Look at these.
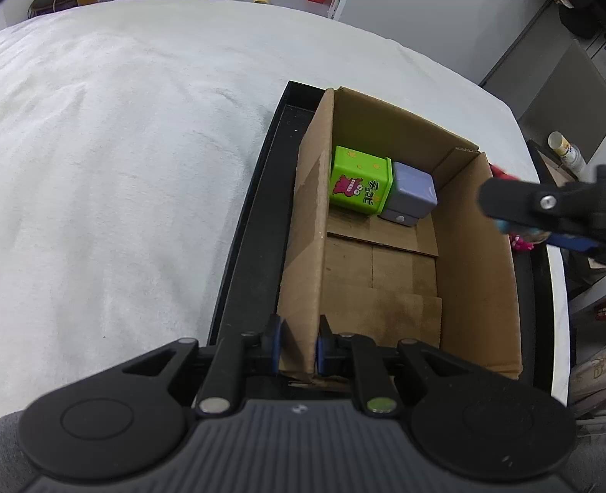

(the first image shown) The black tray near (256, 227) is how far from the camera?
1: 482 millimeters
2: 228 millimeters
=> 2
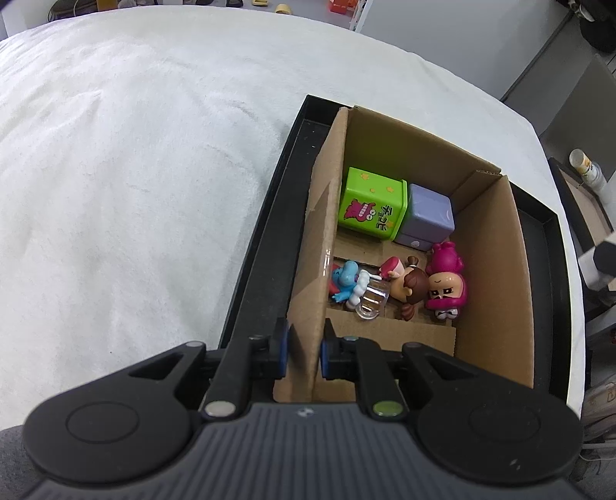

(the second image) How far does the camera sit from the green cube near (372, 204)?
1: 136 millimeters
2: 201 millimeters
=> 2
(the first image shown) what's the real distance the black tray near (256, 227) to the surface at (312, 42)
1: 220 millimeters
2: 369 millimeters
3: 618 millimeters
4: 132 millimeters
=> 2
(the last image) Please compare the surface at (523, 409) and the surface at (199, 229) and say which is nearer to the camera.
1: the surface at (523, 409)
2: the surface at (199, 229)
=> 1
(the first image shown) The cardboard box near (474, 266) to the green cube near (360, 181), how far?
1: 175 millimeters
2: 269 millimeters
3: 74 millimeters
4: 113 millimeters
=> 4
